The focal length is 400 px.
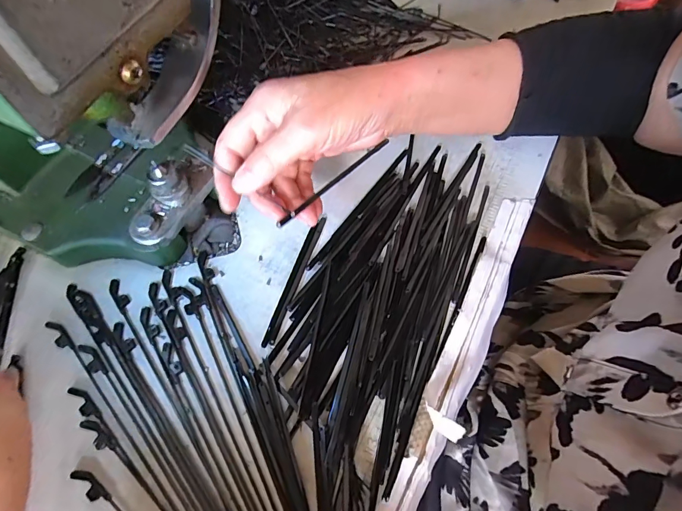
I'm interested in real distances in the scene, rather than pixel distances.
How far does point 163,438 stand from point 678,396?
0.270m

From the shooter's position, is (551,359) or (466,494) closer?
(551,359)

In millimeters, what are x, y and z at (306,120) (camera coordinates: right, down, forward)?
(-20, -79, 234)

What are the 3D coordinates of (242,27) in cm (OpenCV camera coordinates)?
(-7.9, -18.2, 31.9)

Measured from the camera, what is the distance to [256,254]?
0.960 feet

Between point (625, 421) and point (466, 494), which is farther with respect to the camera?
point (466, 494)

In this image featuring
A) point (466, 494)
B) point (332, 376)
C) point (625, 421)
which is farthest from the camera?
point (466, 494)

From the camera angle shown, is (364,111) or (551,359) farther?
(551,359)

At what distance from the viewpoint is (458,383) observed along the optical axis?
0.818ft

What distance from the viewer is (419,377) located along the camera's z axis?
0.252 m

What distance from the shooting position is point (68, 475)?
0.233m

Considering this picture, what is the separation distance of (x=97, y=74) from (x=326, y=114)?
0.117 m

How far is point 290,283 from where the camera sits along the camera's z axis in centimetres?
28.2

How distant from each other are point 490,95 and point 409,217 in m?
0.096

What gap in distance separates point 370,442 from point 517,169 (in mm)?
234

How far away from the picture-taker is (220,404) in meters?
0.249

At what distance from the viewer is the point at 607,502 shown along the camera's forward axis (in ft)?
0.592

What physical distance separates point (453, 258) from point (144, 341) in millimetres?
218

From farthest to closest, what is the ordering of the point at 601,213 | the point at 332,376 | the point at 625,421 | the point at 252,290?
the point at 601,213 → the point at 252,290 → the point at 332,376 → the point at 625,421

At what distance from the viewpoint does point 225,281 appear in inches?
11.14

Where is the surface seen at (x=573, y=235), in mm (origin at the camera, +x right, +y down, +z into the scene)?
(340, -29, 587)

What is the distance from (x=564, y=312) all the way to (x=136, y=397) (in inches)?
14.31

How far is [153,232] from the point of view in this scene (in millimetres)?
260
